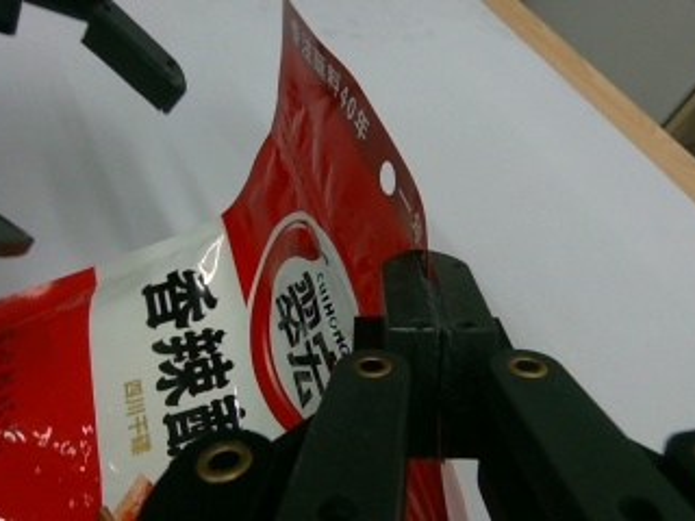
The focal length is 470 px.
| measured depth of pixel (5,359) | 190 millimeters |
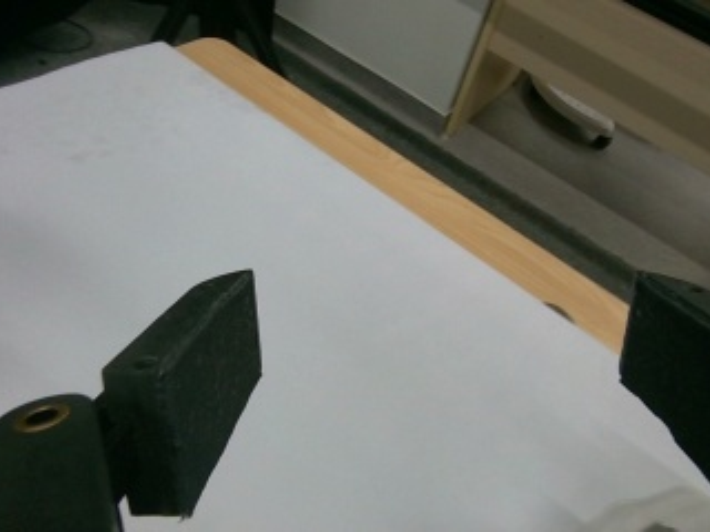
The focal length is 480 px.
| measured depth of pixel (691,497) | 343 millimeters |
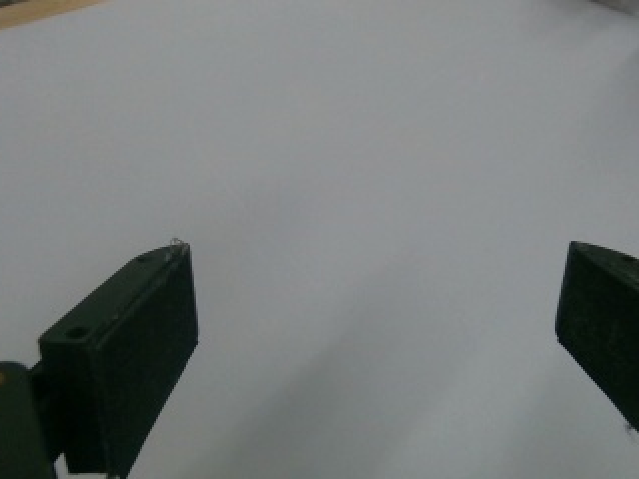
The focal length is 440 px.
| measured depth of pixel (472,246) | 194 millimeters |
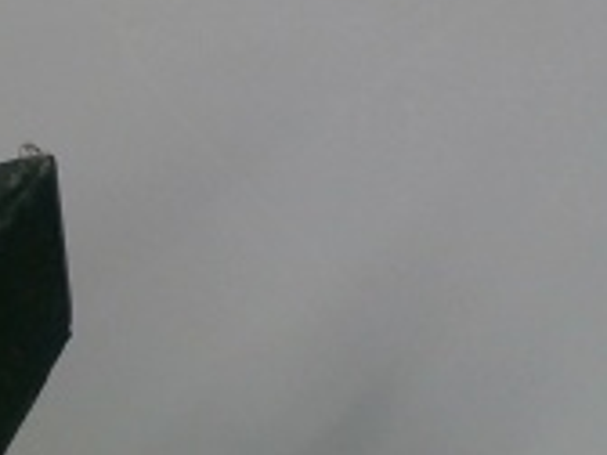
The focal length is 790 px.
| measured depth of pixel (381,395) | 178 millimeters |
